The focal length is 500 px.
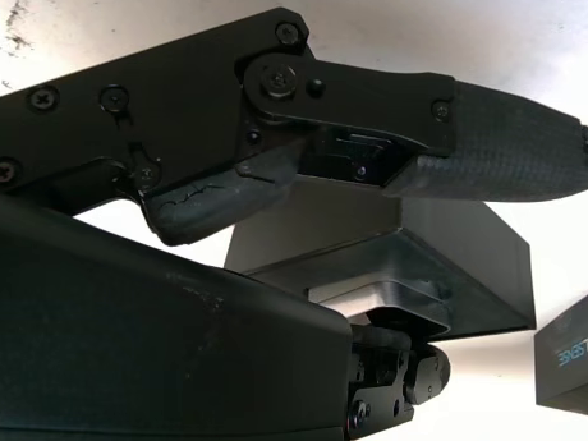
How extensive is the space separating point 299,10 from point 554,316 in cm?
21.2

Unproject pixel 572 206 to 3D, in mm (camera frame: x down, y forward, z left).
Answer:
(-5, 173, -98)

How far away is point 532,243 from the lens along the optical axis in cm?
19.9

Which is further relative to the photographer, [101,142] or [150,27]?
[150,27]

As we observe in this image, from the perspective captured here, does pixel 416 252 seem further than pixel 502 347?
No

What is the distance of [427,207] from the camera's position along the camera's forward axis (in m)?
0.15

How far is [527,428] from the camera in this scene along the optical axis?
0.47m

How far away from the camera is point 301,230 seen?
0.574ft

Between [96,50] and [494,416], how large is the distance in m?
0.45

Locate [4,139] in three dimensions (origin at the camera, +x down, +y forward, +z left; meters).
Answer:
(-0.011, 0.071, 0.041)

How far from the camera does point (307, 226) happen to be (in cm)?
17.3

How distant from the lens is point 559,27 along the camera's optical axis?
115 mm

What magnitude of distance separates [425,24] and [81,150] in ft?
0.29

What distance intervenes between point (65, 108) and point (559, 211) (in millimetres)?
165

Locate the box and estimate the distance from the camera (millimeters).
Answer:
(460,265), 158 millimeters

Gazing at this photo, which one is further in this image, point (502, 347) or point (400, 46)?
point (502, 347)

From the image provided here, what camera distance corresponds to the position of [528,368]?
33.3cm

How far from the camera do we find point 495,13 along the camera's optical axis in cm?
11.5
